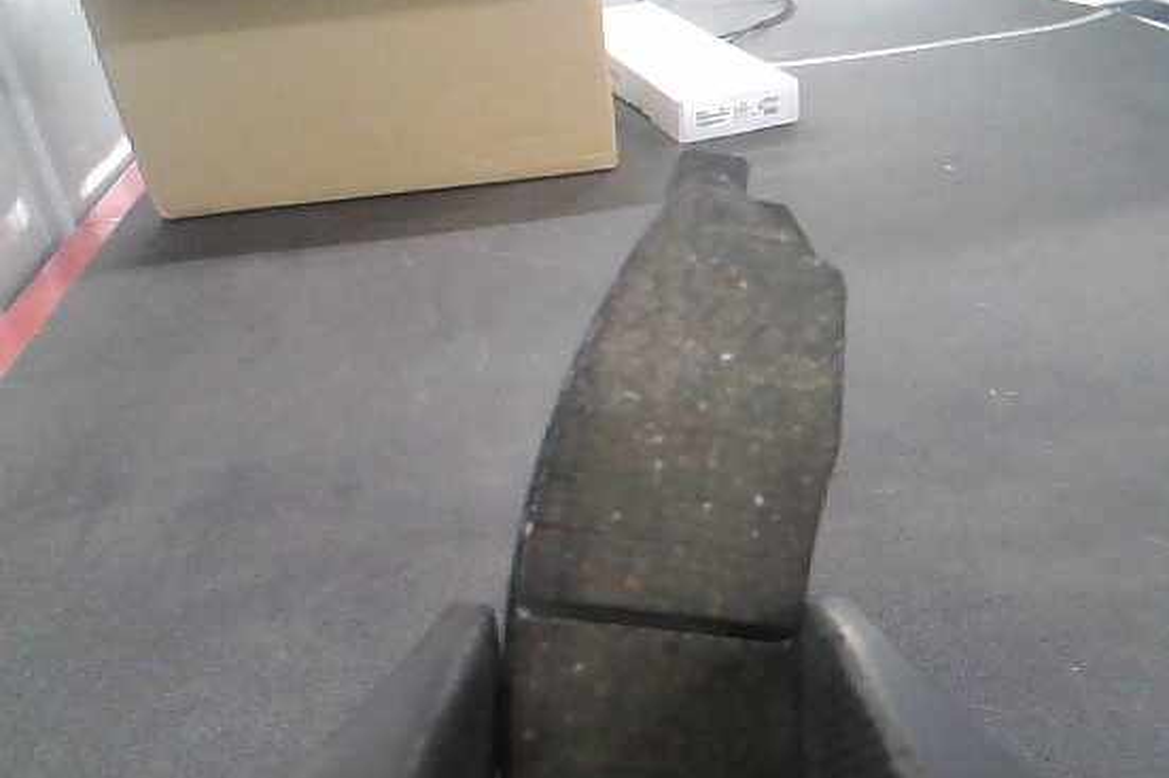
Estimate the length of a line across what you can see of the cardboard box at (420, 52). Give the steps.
Real size ≈ 43.2 cm
Edges: (112, 87), (603, 32)
Size in pixels = √((603 − 112)² + (87 − 32)²) = 494 px
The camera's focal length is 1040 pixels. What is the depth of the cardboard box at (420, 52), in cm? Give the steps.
Depth = focal length × real size / size in pixels = 1040 × 43.2 / 494 = 90.9 cm
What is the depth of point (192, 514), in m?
0.57
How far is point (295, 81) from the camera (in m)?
0.94
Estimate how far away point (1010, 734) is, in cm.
39.7
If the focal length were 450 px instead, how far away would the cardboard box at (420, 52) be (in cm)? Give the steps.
Depth = focal length × real size / size in pixels = 450 × 43.2 / 494 = 39.4 cm
